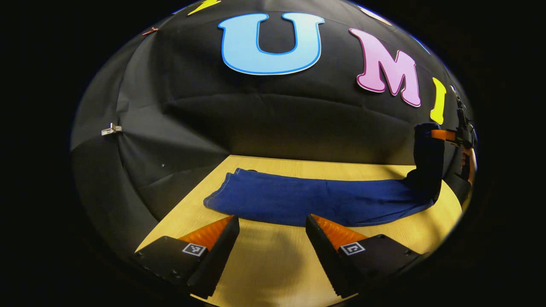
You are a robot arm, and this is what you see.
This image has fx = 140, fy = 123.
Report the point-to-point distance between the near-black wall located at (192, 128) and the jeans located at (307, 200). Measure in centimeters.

~52.3 centimetres

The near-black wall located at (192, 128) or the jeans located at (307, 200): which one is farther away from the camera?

the near-black wall

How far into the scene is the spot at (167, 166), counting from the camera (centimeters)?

~49.1 centimetres

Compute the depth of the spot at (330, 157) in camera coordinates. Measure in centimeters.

~51.8 centimetres

